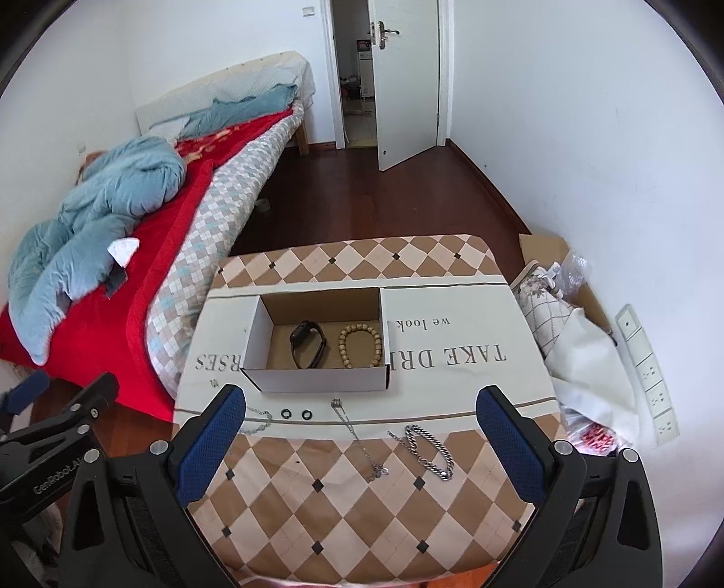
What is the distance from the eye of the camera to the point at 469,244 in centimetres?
54.0

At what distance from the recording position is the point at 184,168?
0.706 meters

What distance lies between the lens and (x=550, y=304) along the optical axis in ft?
2.367

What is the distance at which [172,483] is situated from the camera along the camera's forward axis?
53 millimetres

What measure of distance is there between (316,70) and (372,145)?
0.843 meters

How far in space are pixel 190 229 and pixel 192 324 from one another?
0.283 metres

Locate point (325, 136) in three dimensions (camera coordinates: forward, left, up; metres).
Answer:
(2.027, 0.291, 1.447)

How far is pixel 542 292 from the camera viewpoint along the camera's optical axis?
2.463ft

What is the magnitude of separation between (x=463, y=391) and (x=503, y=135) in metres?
1.494

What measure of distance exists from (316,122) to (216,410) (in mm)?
2420

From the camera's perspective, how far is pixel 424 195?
153.4 cm

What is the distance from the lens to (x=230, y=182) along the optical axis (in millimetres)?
788

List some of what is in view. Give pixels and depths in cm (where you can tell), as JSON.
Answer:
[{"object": "door", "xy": [407, 82], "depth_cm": 139.6}, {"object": "wooden bead bracelet", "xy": [361, 345]}, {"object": "thin necklace", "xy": [360, 441]}, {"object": "white cardboard box", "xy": [317, 379], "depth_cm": 33.1}, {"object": "black watch band", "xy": [309, 345]}, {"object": "thick silver bracelet", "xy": [430, 446]}]

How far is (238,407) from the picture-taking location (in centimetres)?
10.0

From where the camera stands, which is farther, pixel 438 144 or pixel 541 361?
pixel 438 144

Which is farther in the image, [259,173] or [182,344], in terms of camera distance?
[259,173]

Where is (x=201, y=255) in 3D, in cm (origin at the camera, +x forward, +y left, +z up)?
(57.7, 37.5, 12.4)

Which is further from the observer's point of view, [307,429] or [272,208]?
[272,208]
